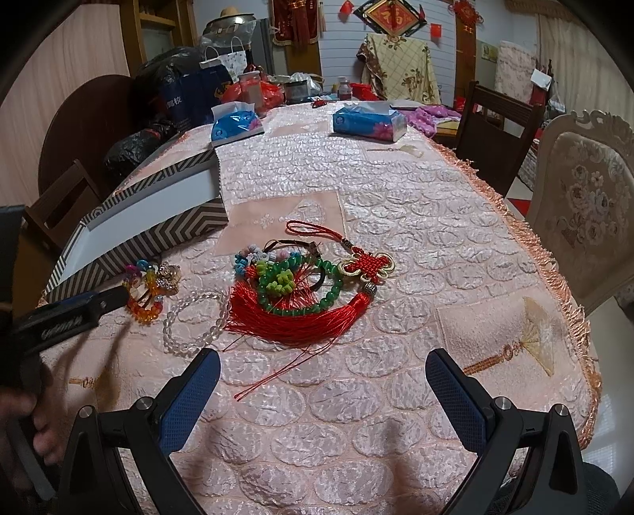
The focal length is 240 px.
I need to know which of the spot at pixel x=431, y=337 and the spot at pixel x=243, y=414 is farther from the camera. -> Given the spot at pixel x=431, y=337 and the spot at pixel x=243, y=414, the farther one from the lens is the spot at pixel x=431, y=337.
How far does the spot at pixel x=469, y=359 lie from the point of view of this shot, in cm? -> The spot at pixel x=469, y=359 sits 14.2 cm from the camera.
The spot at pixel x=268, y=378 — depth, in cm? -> The distance from the camera to the spot at pixel x=268, y=378 is 15.1 cm.
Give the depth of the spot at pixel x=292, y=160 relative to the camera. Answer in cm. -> Along the camera's viewing axis, the spot at pixel x=292, y=160 is 37.1 cm out.
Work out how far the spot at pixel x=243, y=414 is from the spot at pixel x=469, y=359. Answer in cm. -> The distance of the spot at pixel x=243, y=414 from the spot at pixel x=469, y=359 is about 15.7 cm.
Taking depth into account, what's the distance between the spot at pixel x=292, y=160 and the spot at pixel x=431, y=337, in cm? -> Straight-line distance, the spot at pixel x=292, y=160 to the spot at pixel x=431, y=337: 34.6 cm.
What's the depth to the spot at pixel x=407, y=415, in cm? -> The spot at pixel x=407, y=415 appears at a camera distance of 12.6 cm.
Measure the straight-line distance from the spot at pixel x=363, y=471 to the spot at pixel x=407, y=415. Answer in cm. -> Straight-line distance, the spot at pixel x=363, y=471 to the spot at pixel x=407, y=415: 4.3 cm.
